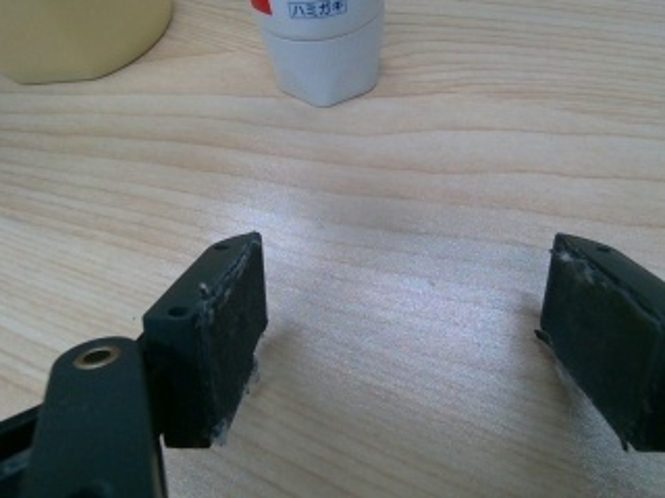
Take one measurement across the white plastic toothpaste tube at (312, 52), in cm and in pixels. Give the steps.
Physical span ≈ 3.3 cm
Endpoints: (269, 52), (379, 52)
Span in pixels = 379 - 269 = 110 px
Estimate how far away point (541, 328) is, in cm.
10.6
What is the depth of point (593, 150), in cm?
13.0
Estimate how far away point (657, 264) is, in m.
0.11
